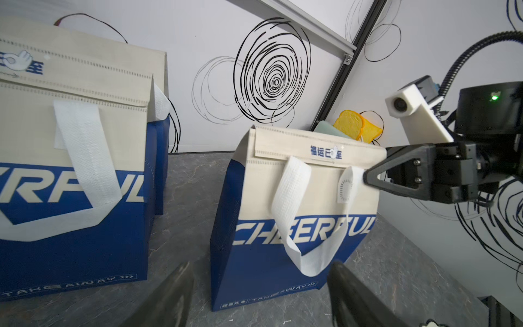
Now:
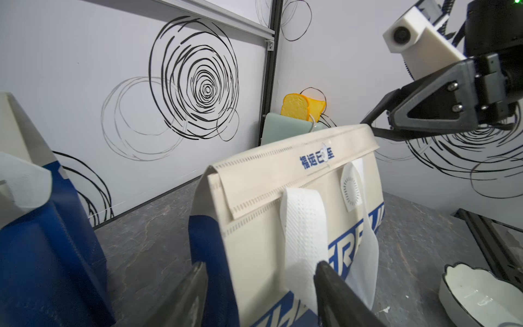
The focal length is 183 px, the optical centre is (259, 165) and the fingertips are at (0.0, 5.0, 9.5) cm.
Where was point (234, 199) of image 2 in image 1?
[259, 146]
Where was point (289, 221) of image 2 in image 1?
[285, 174]
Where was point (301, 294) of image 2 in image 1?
[280, 226]
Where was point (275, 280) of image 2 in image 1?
[266, 206]
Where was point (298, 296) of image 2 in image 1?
[277, 225]
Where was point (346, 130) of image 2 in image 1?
[361, 145]
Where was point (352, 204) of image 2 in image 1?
[343, 200]
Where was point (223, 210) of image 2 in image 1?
[251, 149]
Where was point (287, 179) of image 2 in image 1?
[295, 154]
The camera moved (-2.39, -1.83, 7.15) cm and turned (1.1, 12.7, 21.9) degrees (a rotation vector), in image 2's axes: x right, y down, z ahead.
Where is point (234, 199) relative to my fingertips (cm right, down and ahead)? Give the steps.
Match in image 1: (259, 146)
Lens distortion: small, but non-square pixels can throw off triangulation
Estimated depth: about 9.6 cm
Right of the camera = (x - centre x) * depth / focal length = (234 - 259) * 9.6 / 183 = -1.3 cm
Down from the camera = (y - centre y) * depth / focal length = (199 - 165) * 9.6 / 183 = 1.8 cm
From the fingertips = (right, down, depth) - fingertips = (-1.3, 1.8, 9.6) - (0.0, 5.0, 9.5) = (-1.3, -3.2, 0.1) cm
Is that point where the fingertips would close? no
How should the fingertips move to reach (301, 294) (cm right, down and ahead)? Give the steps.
Match in image 1: (280, 226)
Lens distortion: small
With the camera's turn undone = (280, 226) rotated by (-1.1, -12.7, -21.9) degrees = (262, 224)
Disparity in y = 224 - 294 = -70 px
Pixels from centre = 224 - 165 = 59 px
Depth = (focal length * move down - pixels from centre * move ahead) / disparity = (183 * (-1.83) - 59 * 7.15) / (-70) = (-334.89 - 421.85) / (-70) = -756.74 / (-70) = 10.8 cm
Right of the camera: about 2.5 cm
Down from the camera: about 7.2 cm
From the fingertips = (right, down, depth) - fingertips = (2.5, 7.2, 10.8) - (0.0, 5.0, 9.5) = (2.5, 2.2, 1.3) cm
Is that point where the fingertips would close? no
